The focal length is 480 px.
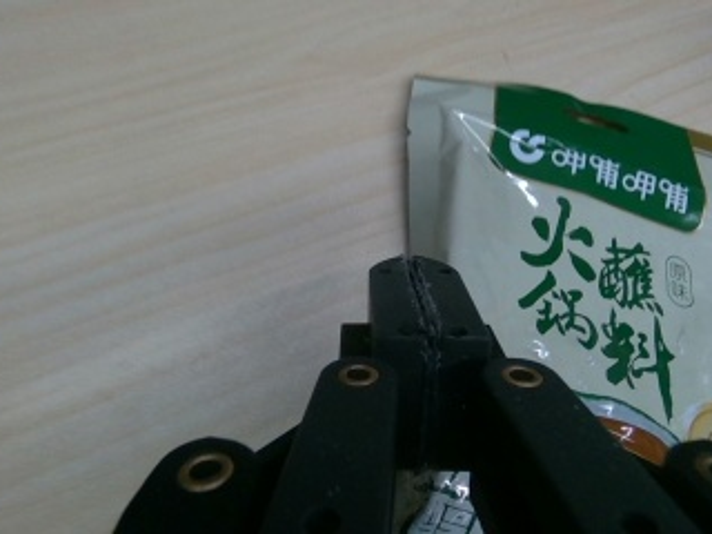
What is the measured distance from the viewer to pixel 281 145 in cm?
16.0

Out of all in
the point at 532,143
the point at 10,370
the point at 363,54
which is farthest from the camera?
the point at 363,54

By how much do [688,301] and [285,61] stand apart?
155 millimetres

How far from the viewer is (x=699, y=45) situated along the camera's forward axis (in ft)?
0.636

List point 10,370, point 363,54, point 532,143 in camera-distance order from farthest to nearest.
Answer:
1. point 363,54
2. point 532,143
3. point 10,370

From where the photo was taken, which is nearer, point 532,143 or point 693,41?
point 532,143

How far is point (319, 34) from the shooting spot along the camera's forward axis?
18.3 centimetres

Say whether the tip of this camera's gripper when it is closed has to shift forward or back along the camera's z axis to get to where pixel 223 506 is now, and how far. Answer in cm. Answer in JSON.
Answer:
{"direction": "back", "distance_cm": 6.2}

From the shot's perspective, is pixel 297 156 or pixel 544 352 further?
pixel 297 156

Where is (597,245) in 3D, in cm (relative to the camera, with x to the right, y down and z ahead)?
(7.2, -0.6, 14.1)

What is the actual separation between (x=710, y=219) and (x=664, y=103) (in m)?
0.052

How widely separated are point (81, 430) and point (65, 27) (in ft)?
0.469

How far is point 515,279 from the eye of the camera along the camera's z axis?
0.134 m

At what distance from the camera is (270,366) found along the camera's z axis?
12.8 cm

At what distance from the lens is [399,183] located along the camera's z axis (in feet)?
0.509

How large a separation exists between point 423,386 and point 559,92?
0.442 ft

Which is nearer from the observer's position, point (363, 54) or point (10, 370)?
point (10, 370)

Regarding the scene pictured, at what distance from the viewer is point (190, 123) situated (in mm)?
161

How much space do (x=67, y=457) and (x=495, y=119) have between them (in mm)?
152

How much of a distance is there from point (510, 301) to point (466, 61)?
0.335 feet

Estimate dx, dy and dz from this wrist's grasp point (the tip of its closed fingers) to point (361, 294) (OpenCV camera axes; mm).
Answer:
(-11, 0, 25)

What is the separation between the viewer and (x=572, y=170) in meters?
0.149

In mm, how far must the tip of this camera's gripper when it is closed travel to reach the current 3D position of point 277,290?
42

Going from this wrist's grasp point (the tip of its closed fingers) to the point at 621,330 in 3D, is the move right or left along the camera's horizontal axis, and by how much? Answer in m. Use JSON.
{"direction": "right", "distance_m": 0.061}

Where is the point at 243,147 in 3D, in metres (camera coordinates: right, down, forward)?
(-0.036, -0.039, 0.158)

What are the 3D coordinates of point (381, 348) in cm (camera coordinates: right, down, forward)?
(0.4, 1.3, 7.5)

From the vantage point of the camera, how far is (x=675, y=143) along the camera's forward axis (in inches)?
6.42
